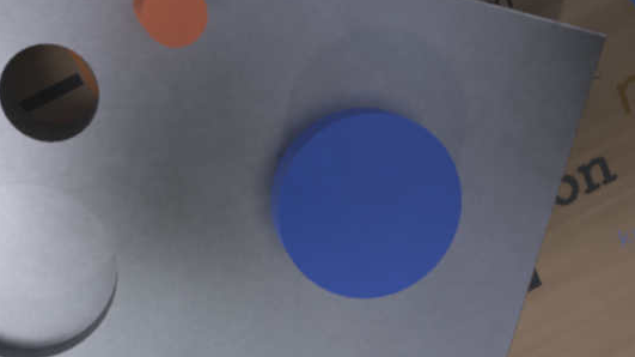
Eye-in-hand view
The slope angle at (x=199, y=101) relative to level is 0 deg.
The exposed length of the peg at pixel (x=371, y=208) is 8 mm.
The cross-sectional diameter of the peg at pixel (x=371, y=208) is 35 mm.
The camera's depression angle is 73 deg.
